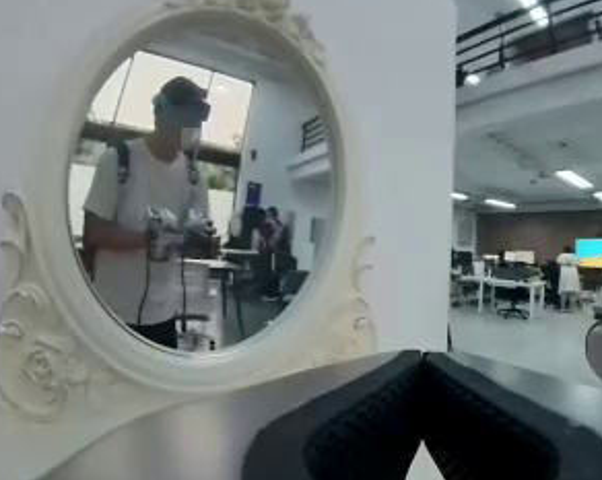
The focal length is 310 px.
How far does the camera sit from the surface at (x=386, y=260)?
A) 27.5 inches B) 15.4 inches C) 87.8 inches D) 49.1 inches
A
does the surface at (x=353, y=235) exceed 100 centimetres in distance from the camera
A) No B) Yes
A
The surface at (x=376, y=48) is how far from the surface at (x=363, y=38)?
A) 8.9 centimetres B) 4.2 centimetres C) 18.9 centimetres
B
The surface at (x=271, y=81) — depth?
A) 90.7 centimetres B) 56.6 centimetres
B
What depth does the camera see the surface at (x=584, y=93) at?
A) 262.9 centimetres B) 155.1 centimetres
B
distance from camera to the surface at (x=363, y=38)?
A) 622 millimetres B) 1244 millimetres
A
